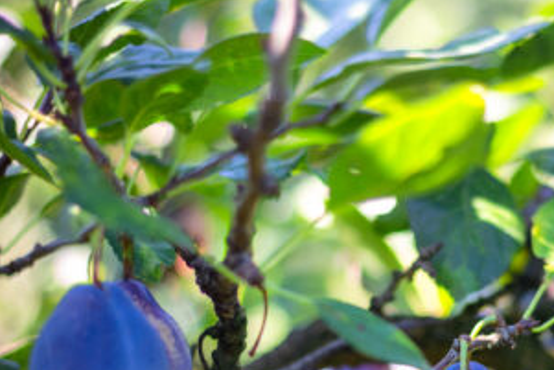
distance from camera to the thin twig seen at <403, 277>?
18.8in, roughly.
